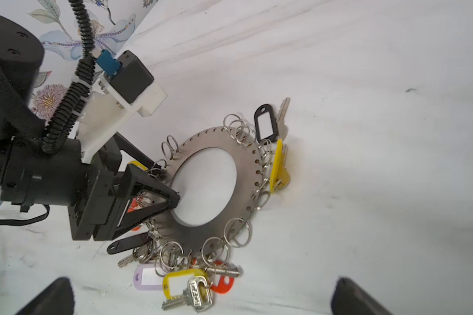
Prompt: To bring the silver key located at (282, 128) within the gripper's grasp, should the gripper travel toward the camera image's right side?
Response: yes

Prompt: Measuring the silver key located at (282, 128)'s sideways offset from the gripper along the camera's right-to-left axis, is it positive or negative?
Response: negative

